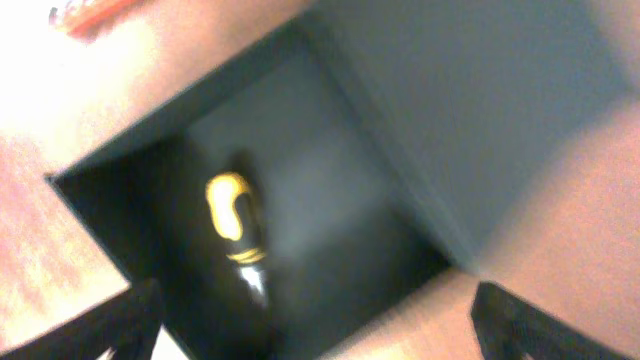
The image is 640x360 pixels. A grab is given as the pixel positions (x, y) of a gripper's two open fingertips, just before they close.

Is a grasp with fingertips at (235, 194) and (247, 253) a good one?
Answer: No

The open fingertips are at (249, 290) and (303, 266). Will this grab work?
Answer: No

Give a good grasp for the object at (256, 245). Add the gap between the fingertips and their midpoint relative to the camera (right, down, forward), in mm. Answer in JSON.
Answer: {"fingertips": [[211, 232], [272, 216]], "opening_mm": 51, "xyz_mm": [-61, 37, 264]}

